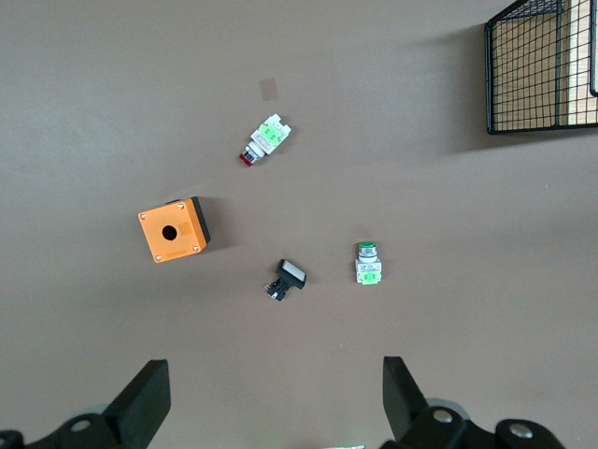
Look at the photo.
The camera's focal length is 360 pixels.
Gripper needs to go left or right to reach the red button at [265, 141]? Left.
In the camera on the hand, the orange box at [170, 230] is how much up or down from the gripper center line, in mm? 27 mm up in the wrist view.
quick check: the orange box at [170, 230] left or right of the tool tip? Left.
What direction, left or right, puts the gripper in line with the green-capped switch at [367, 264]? Pretty sure it's right.
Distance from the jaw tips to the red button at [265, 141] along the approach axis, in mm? 379 mm.
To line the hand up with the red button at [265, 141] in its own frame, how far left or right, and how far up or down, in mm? The gripper should go 43 mm left and 156 mm up.
